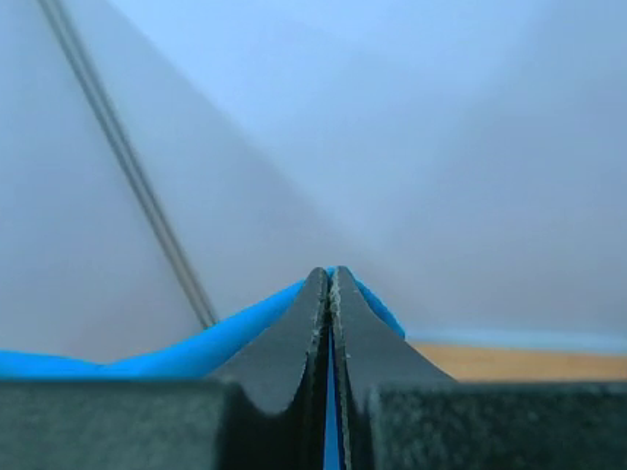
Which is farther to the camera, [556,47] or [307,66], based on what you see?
[307,66]

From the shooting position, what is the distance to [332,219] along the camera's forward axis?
39.56 inches

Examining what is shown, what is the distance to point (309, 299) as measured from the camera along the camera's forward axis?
0.119 m

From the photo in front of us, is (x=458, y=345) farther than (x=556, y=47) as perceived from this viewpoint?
Yes

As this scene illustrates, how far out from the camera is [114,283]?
1123 mm

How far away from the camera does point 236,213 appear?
43.78 inches

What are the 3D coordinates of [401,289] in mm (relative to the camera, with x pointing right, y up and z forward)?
(158, -97, 1021)

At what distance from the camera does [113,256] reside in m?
1.122

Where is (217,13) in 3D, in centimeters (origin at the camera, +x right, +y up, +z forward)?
(-15.1, 34.9, 87.8)

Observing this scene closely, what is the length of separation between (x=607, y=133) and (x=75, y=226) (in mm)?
897

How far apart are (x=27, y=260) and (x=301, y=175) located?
0.490m

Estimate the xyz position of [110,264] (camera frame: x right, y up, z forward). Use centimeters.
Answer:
(-39.4, -5.7, 111.8)

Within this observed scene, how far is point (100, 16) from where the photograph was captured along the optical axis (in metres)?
0.988

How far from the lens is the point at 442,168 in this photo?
0.850 meters

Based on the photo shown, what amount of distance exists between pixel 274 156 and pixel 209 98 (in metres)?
0.151

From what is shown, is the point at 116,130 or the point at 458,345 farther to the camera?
the point at 116,130

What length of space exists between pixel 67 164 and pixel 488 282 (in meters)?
0.777

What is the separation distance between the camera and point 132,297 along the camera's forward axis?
3.799ft

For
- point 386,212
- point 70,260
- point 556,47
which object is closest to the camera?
point 556,47

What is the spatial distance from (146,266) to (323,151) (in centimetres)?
48.7

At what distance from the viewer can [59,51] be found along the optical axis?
1036 millimetres

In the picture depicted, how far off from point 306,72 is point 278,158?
0.175 m

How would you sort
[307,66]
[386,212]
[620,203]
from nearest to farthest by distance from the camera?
[620,203]
[307,66]
[386,212]
